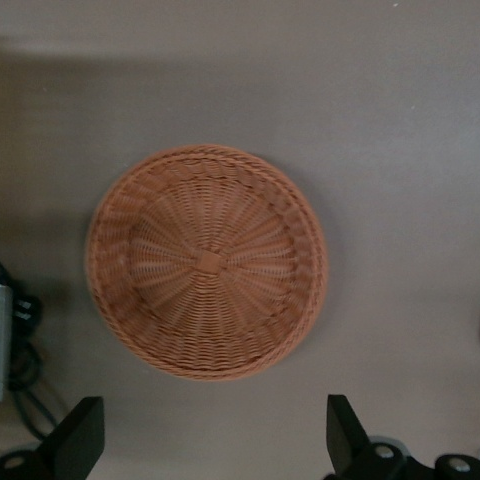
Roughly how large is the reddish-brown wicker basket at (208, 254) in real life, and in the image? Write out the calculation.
Real size ≈ 28.9 cm
Edge pixels: (141, 163), (274, 362)
Size in the image = √((274 − 141)² + (362 − 163)²) = 239 px
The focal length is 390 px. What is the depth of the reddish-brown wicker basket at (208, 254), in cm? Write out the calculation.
Distance = focal length × real size / size in the image = 390 × 28.9 / 239 = 47.2 cm
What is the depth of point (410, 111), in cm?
48.2
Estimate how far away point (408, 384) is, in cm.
54.5
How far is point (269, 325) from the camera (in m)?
0.508
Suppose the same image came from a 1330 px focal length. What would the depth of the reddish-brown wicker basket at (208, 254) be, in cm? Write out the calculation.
Distance = focal length × real size / size in the image = 1330 × 28.9 / 239 = 160.8 cm
